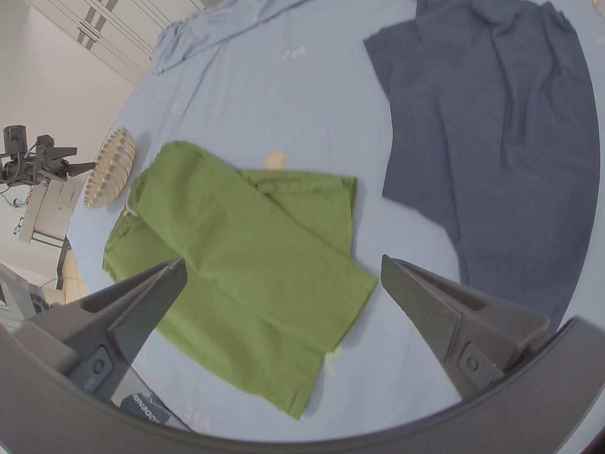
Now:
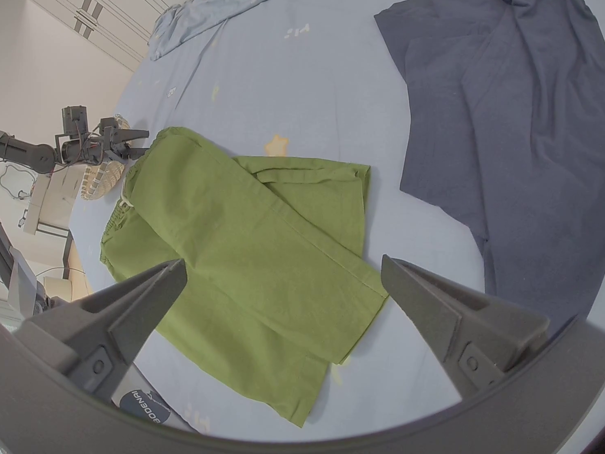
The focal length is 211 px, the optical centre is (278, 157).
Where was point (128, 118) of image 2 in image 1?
[131, 131]
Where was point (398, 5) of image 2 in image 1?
[385, 31]
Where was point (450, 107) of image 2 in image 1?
[428, 123]
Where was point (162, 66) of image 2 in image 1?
[165, 82]
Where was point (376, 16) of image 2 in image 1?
[365, 41]
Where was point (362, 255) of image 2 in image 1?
[349, 255]
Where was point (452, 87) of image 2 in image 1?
[430, 106]
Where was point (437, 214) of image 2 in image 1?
[416, 217]
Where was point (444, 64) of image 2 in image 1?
[424, 85]
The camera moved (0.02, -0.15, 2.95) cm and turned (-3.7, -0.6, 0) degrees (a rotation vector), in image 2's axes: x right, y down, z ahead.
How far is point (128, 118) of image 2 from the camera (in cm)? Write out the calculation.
In image 1: (131, 131)
Lens distortion: too large to triangulate
Depth ≈ 72.1 cm
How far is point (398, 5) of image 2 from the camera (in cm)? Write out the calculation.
In image 1: (385, 31)
Lens distortion: too large to triangulate
Depth ≈ 25.0 cm
